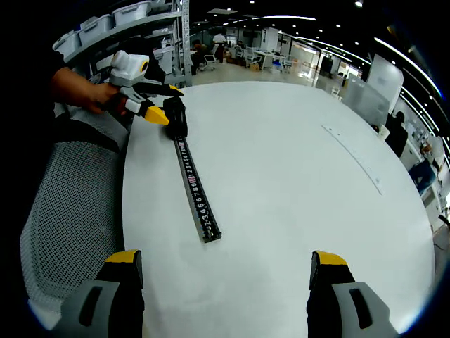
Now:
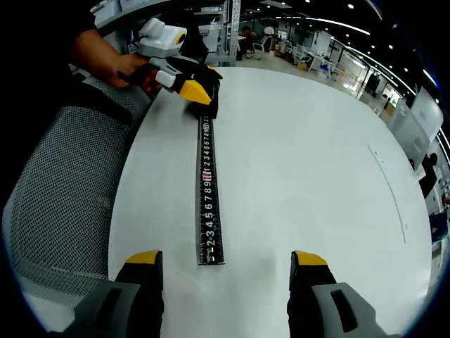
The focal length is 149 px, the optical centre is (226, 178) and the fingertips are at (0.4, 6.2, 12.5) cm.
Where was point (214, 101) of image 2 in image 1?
[183, 122]
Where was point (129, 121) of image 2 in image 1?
[116, 149]
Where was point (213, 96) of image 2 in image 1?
[182, 118]
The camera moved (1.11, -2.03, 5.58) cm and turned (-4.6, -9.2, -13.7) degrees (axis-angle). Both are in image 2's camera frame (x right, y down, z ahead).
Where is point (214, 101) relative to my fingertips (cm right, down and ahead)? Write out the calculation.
In image 1: (183, 122)
Lens distortion: too large to triangulate
Estimated depth ≈ 23.7 cm
Right of the camera ≈ -2.1 cm
Down from the camera ≈ -13.6 cm
Offset = (right, down, depth) − fingertips = (-2.1, -13.6, 23.7) − (0.4, 6.2, 12.5) = (-2.5, -19.8, 11.2) cm
Between the fingers? no
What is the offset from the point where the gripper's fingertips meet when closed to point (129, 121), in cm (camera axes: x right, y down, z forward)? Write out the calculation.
In image 1: (116, 149)
Lens distortion: too large to triangulate
Estimated depth ≈ 20.5 cm
Right of the camera ≈ -16.8 cm
Down from the camera ≈ -10.0 cm
Offset = (right, down, depth) − fingertips = (-16.8, -10.0, 20.5) − (0.4, 6.2, 12.5) = (-17.2, -16.2, 8.0) cm
Between the fingers? no
